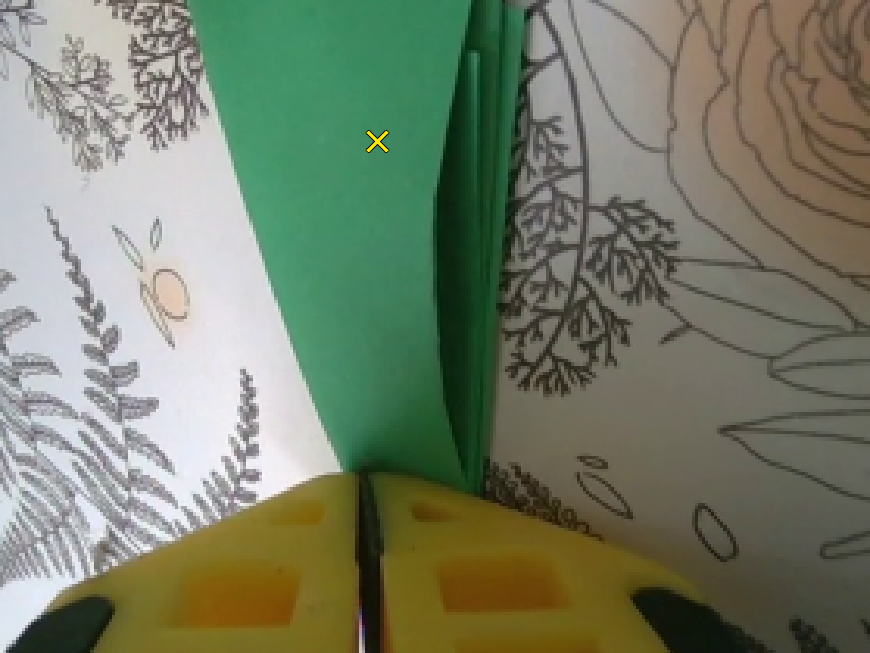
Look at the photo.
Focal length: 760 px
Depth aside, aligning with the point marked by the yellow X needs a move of 0.0 inches right and 1.8 inches up.
